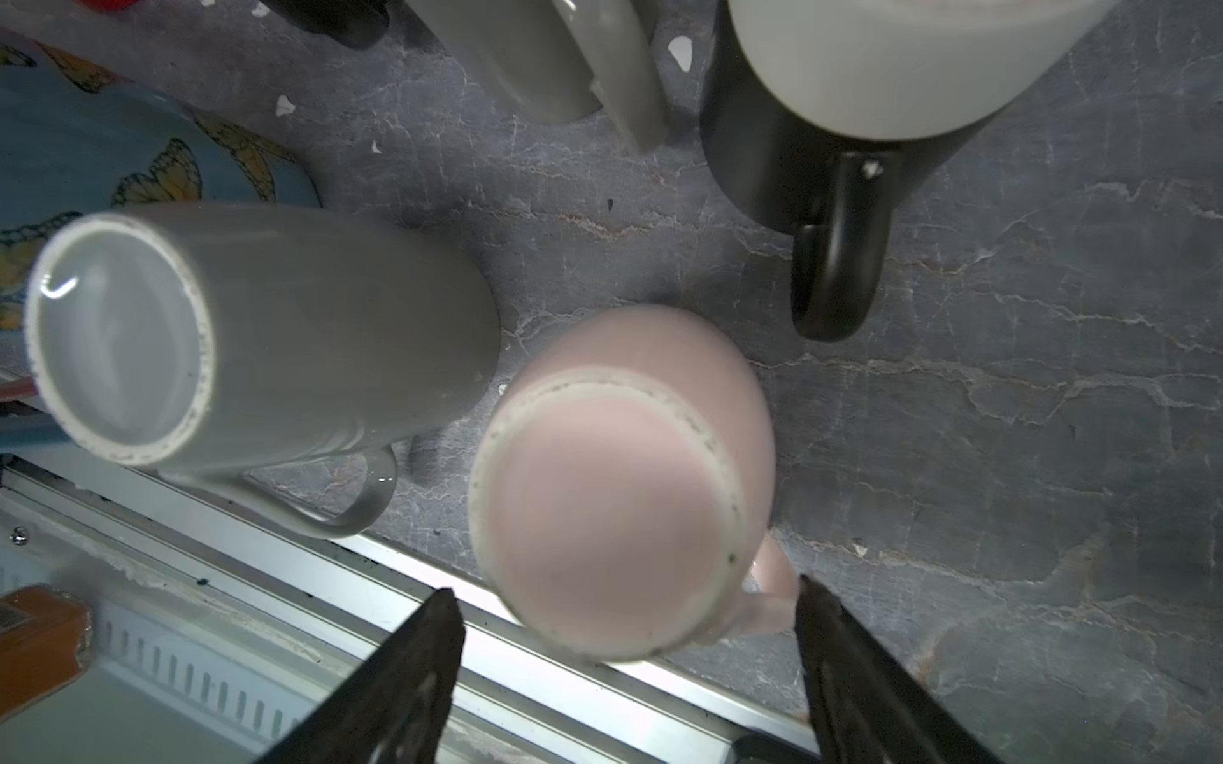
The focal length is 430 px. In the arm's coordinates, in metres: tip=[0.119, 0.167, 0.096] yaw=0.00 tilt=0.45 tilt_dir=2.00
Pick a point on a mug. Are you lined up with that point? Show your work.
Mug: pixel (672, 396)
Where the gripper would land: (624, 616)
Gap right in the image ≈ 0.011 m
Gap up in the image ≈ 0.047 m
Image right, in the arm's axes = (cos(yaw), sin(yaw)) = (cos(0.00), sin(0.00)) = (1.000, 0.000)
Image up, in the arm's axes = (-sin(yaw), cos(yaw)) = (0.000, 1.000)
Move = gap right × image right + gap up × image up = 0.011 × (1.000, 0.000) + 0.047 × (0.000, 1.000) = (0.011, 0.047) m
New position = tip + move = (0.119, 0.167) + (0.011, 0.047) = (0.130, 0.214) m
Distance to move = √(0.011² + 0.047²) = 0.048 m
Lined up (within 0.02 m)? 0.048 ≥ 0.02, so no
